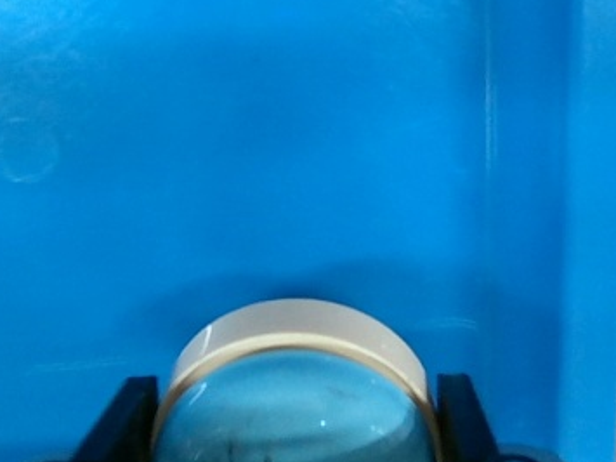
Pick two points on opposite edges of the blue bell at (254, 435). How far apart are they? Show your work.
Actual span: about 5.7 cm
Edges: (153, 435), (439, 435)
Apparent span = 439 - 153 = 286 px
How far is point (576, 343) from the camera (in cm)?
15.4
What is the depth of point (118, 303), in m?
0.18
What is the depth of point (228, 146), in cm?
16.6
